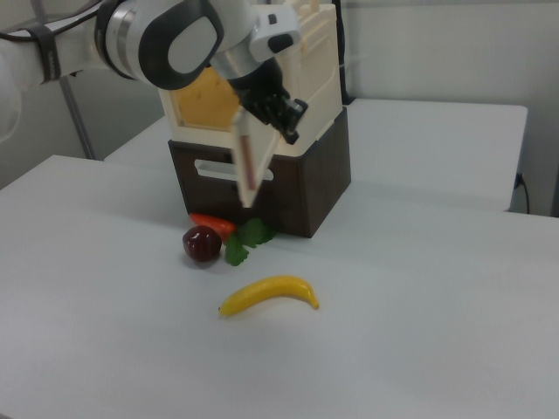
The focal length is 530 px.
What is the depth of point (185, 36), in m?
0.594
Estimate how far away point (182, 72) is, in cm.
61.2
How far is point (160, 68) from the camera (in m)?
0.600
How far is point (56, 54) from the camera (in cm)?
62.1
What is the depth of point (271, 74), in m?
0.731
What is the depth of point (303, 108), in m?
0.768
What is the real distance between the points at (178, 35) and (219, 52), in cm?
9.6
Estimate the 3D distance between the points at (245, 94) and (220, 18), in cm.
13.0
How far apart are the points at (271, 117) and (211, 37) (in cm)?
21.9
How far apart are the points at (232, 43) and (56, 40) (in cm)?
20.7
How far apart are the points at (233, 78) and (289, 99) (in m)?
0.088
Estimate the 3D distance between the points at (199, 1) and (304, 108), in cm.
22.8
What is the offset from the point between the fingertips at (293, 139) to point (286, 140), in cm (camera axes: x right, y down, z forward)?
-1.2, 0.3, -1.0
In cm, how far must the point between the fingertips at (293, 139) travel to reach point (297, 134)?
1.8
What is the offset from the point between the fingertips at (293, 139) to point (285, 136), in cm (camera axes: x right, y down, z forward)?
-1.5, -0.2, -1.7
